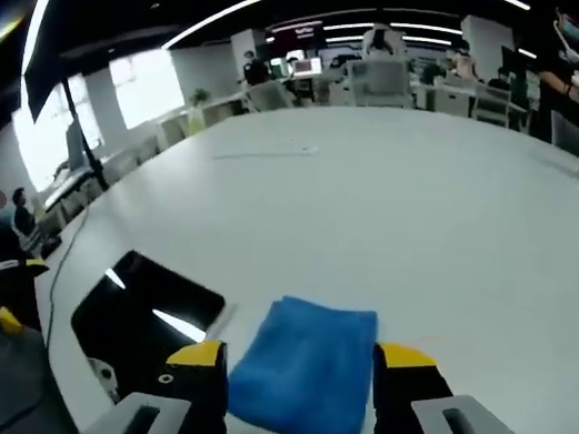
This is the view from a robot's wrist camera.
Point [150, 91] or point [387, 334]: which one is farther away from the camera? Answer in a sentence. -> The more distant is point [150, 91].
Point [99, 151] and point [336, 425]: which of them is farther from the lens? Answer in a sentence. -> The farther one is point [99, 151].
What depth would a depth sensor at the camera report for point [295, 394] (cm)? A rough figure will do. Tell me briefly. -> Maybe 12 centimetres.
